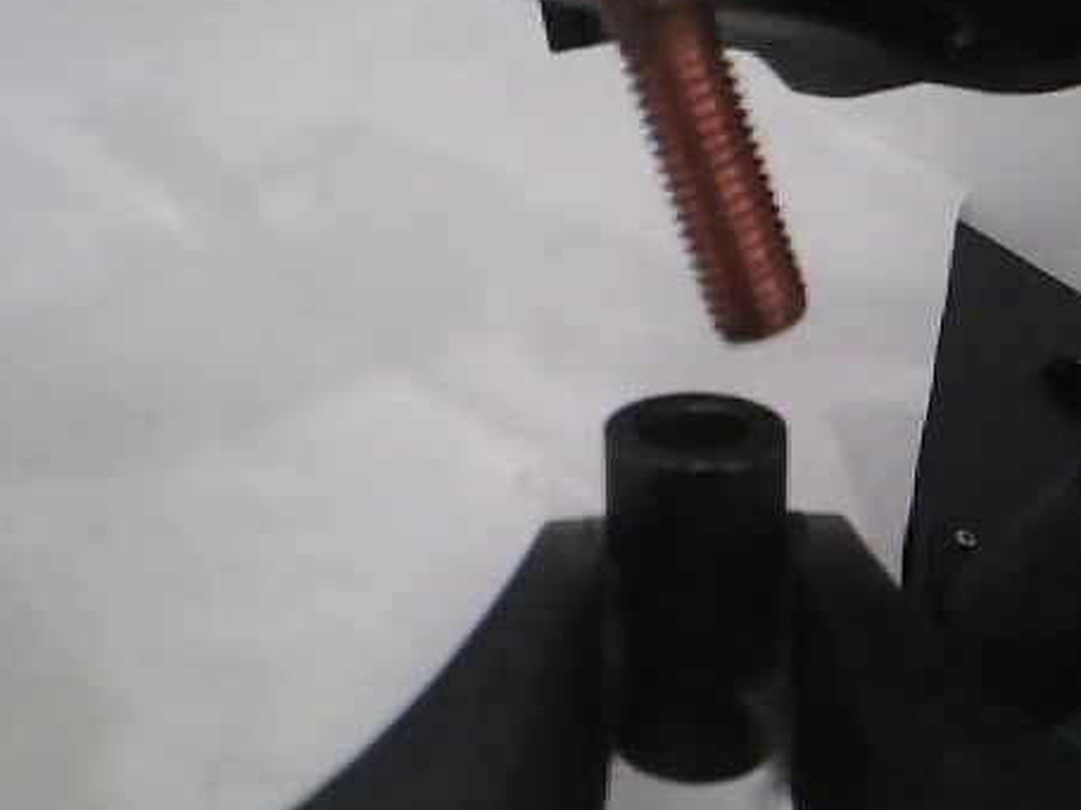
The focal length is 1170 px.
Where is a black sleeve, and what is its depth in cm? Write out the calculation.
Pixel: (697, 554)
Edge pixels: (697, 395), (697, 782)
Size in pixels = 782 − 395 = 387 px
Actual size ≈ 3.5 cm
Distance = focal length × actual size / size in pixels = 1170 × 3.5 / 387 = 10.6 cm
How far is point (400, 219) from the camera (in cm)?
47.4
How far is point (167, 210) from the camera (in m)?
0.420
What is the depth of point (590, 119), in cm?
59.1
